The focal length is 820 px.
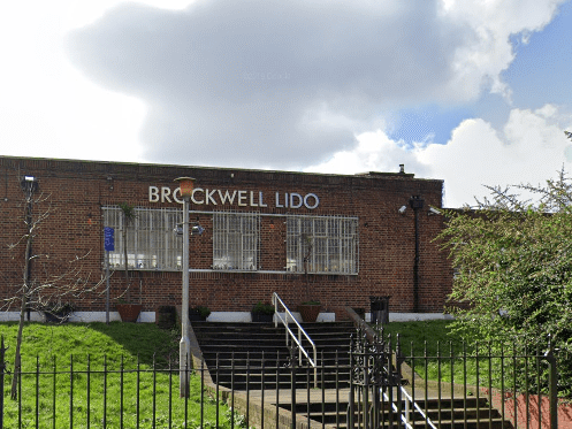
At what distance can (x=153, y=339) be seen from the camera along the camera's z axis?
57.7ft

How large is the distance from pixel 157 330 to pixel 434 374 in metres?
6.96

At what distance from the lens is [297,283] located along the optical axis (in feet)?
72.0

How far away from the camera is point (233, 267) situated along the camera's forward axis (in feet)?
70.9

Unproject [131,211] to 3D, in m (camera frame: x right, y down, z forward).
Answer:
(-3.92, -0.08, 20.83)

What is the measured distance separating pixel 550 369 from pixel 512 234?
3.65 metres

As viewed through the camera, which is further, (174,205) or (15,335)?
(174,205)

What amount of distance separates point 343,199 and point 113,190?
20.4 feet

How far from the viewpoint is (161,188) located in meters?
21.3

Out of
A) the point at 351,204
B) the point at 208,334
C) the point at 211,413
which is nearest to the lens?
the point at 211,413

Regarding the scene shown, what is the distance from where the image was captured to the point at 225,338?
18.4 meters

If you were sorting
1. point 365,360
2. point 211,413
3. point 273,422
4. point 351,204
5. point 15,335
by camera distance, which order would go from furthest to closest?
point 351,204 > point 15,335 > point 211,413 > point 273,422 > point 365,360

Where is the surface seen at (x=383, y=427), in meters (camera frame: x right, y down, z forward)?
(0.84, 1.83, 6.99)

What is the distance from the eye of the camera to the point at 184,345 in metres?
12.8

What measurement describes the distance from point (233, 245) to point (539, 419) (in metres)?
13.2

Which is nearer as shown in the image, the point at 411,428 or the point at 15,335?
the point at 411,428

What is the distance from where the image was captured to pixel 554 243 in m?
10.6

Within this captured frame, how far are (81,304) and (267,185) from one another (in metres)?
5.78

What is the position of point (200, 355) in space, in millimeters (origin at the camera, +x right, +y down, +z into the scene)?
(-1654, 2752, 15851)

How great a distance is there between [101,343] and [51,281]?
407cm

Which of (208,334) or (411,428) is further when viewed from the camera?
(208,334)

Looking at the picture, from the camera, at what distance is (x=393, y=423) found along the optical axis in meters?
6.77

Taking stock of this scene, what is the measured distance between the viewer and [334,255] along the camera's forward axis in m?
22.4
